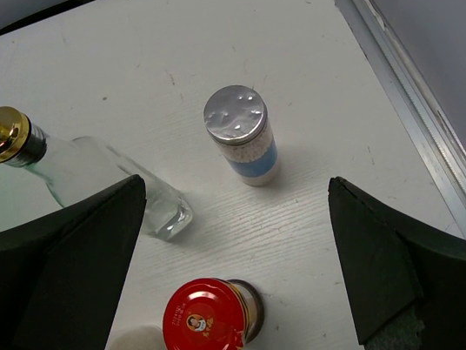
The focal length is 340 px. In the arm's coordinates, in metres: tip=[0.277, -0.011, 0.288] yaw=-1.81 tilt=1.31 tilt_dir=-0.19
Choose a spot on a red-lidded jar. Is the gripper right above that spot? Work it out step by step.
Red-lidded jar: pixel (212, 314)
Where the gripper would land: (288, 254)
Gap right in the image ≈ -0.050 m
Gap up in the image ≈ -0.058 m
Image right, in the arm's axes = (cos(yaw), sin(yaw)) = (cos(-1.81), sin(-1.81)) = (-0.237, -0.972)
Image up, in the arm's axes = (-sin(yaw), cos(yaw)) = (0.972, -0.237)
Move = gap right × image right + gap up × image up = -0.050 × (-0.237, -0.972) + (-0.058) × (0.972, -0.237) = (-0.045, 0.062) m
Target = tip + move = (0.277, -0.011) + (-0.045, 0.062) = (0.232, 0.051) m
Distance to move = √((-0.045)² + 0.062²) = 0.077 m
Lined up (within 0.02 m)? 0.077 ≥ 0.02, so no
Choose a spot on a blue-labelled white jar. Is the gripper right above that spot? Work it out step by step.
Blue-labelled white jar: pixel (236, 111)
Where the gripper would land: (288, 254)
Gap right in the image ≈ -0.031 m
Gap up in the image ≈ 0.108 m
Image right, in the arm's axes = (cos(yaw), sin(yaw)) = (cos(-1.81), sin(-1.81)) = (-0.237, -0.972)
Image up, in the arm's axes = (-sin(yaw), cos(yaw)) = (0.972, -0.237)
Move = gap right × image right + gap up × image up = -0.031 × (-0.237, -0.972) + 0.108 × (0.972, -0.237) = (0.112, 0.005) m
Target = tip + move = (0.277, -0.011) + (0.112, 0.005) = (0.389, -0.006) m
Distance to move = √(0.112² + 0.005²) = 0.112 m
Lined up (within 0.02 m)? 0.112 ≥ 0.02, so no
